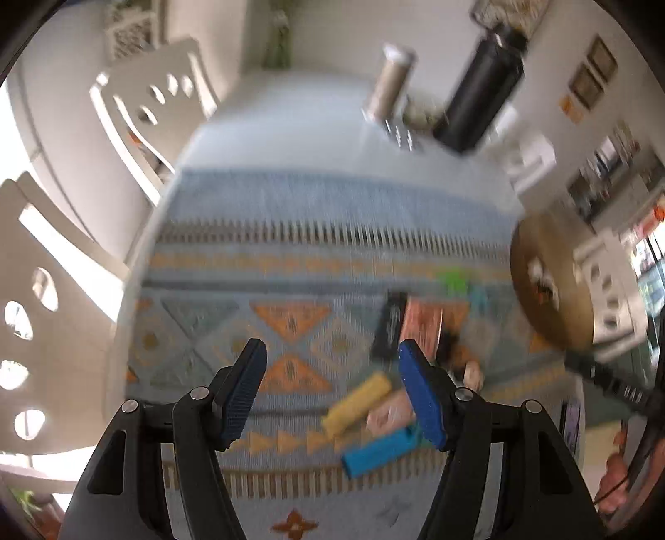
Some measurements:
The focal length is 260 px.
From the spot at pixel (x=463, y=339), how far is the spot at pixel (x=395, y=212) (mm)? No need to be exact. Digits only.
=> 203
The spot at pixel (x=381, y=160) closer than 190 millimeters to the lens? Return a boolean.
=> false
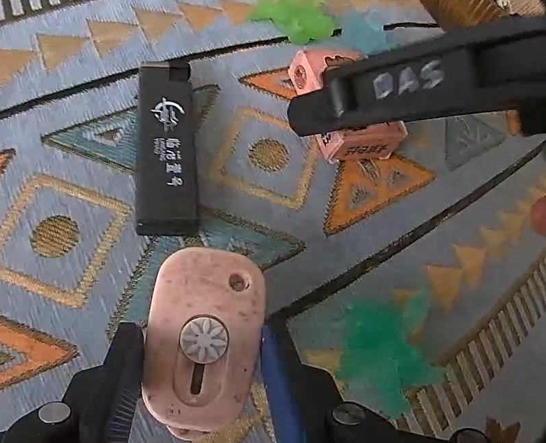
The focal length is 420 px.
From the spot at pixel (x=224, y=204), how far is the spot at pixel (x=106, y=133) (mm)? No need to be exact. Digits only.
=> 58
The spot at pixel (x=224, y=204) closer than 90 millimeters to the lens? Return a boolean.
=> false
